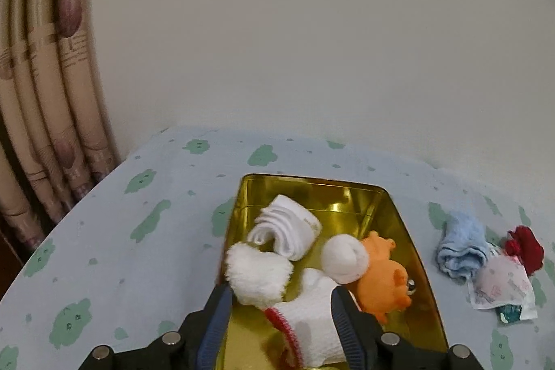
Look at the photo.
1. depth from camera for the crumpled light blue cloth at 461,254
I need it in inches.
9.5in
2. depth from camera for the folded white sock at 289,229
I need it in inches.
8.8in
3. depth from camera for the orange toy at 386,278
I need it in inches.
7.6in
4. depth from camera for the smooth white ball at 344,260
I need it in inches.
8.0in
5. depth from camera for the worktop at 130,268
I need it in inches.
9.1in
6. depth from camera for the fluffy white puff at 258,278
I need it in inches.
7.4in
